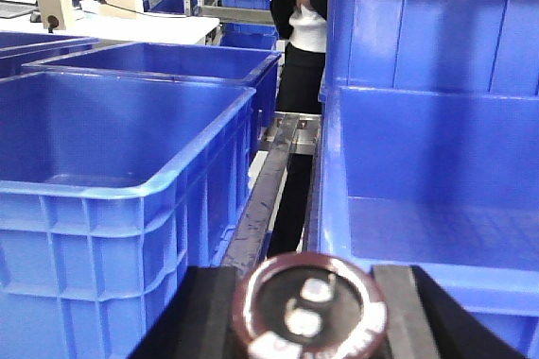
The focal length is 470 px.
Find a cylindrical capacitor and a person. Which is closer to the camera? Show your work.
Cylindrical capacitor: pixel (310, 316), depth ~ 8.6 cm
Person: pixel (303, 19), depth ~ 108.3 cm
Compare the depths: 8.6 < 108.3
Closer to the camera: cylindrical capacitor
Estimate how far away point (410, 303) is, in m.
0.097
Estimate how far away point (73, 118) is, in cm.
65.8
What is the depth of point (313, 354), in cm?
7.8
